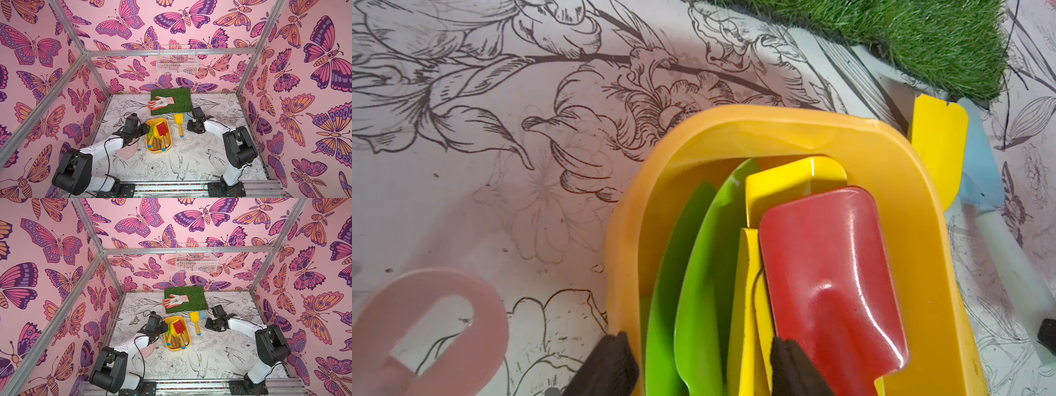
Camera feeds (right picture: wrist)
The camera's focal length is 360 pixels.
Euclidean distance to the green plastic shovel at <694, 263> from fingertips = 30 mm
